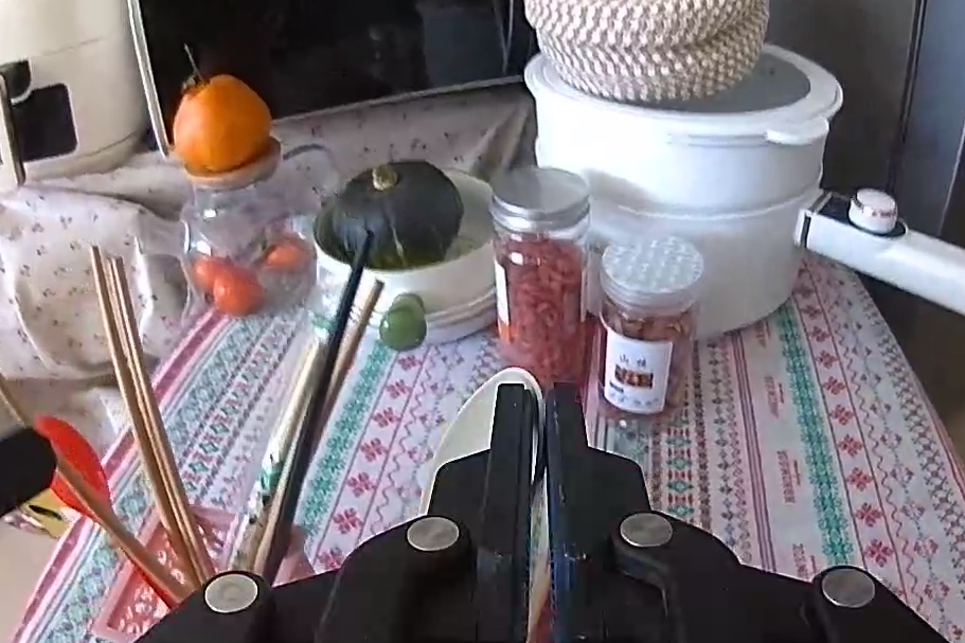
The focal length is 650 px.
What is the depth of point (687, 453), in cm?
38.8
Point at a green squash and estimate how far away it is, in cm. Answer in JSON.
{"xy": [408, 208], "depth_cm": 46.6}
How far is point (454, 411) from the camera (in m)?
0.42
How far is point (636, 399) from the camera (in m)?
0.39
